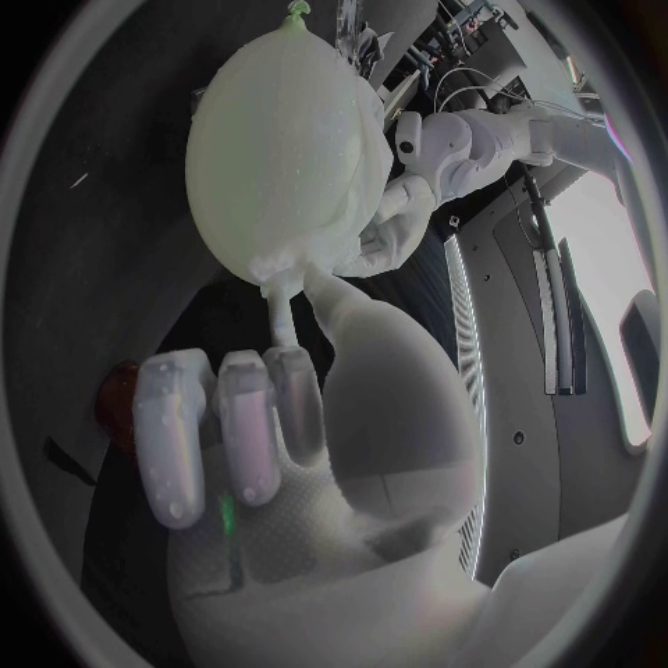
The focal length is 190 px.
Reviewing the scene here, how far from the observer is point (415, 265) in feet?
4.751

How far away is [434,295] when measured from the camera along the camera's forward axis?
4.989 feet

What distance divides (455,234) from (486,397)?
1959 mm

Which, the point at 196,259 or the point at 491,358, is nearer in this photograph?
the point at 196,259

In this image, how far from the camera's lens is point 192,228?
0.172 m

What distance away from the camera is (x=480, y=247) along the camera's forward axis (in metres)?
1.726

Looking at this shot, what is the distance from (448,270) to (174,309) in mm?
2583

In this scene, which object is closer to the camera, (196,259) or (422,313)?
(196,259)

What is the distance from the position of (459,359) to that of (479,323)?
35.0cm

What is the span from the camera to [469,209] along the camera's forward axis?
1.967m

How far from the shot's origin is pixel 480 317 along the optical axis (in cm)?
144.9

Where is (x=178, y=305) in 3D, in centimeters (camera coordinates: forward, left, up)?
(22.1, 21.8, 3.3)

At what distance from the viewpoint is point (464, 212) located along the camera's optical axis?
2023mm

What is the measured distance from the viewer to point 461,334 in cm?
156.7

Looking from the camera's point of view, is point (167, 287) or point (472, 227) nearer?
point (167, 287)

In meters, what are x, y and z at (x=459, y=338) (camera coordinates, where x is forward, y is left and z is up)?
(1.558, -1.267, -0.038)

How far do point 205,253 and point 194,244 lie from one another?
0.114 feet
